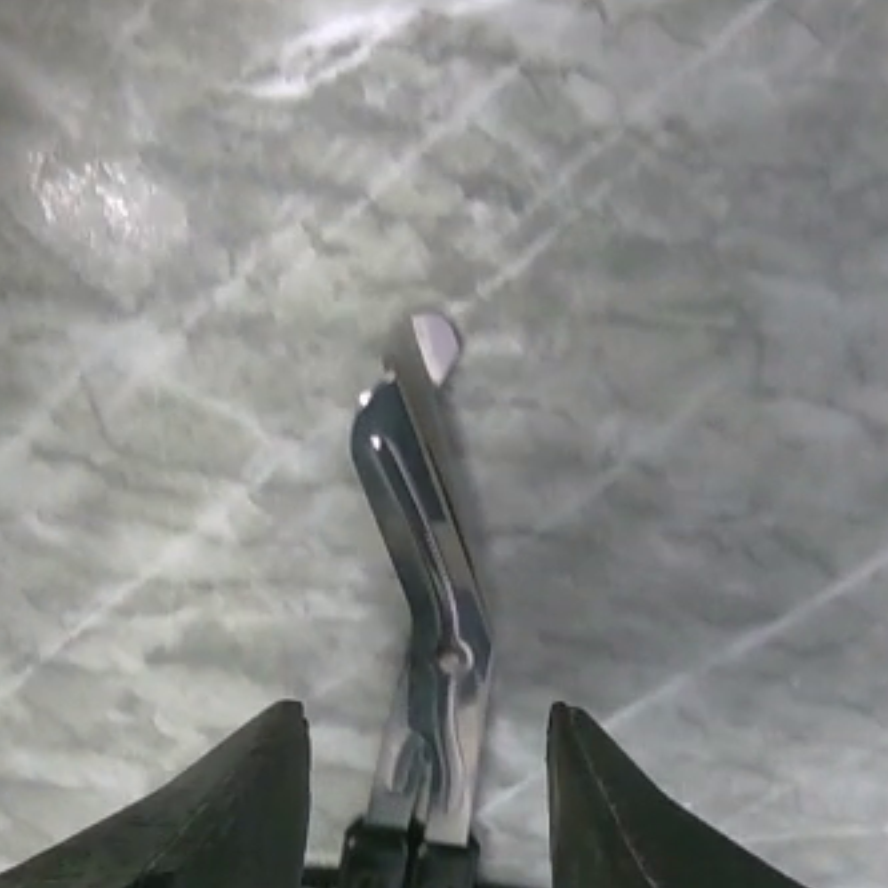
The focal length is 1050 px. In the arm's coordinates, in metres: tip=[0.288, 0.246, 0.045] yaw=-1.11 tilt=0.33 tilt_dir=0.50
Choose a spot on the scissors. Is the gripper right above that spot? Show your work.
Scissors: pixel (404, 881)
Spot straight below the gripper: (435, 627)
Gap right in the picture: about -0.007 m
Gap up in the picture: about -0.060 m
Picture right, in the arm's axes = (cos(yaw), sin(yaw)) = (cos(-1.11), sin(-1.11)) = (0.445, -0.896)
Picture up, in the arm's axes = (-sin(yaw), cos(yaw)) = (0.896, 0.445)
Move = gap right * picture right + gap up * picture up = -0.007 * (0.445, -0.896) + (-0.060) * (0.896, 0.445) = (-0.057, -0.020) m
New position = tip + move = (0.288, 0.246) + (-0.057, -0.020) = (0.231, 0.226) m
Length of the move = sqrt((-0.057)^2 + (-0.020)^2) = 0.060 m
Lined up (within 0.02 m)? 0.060 >= 0.02, so no
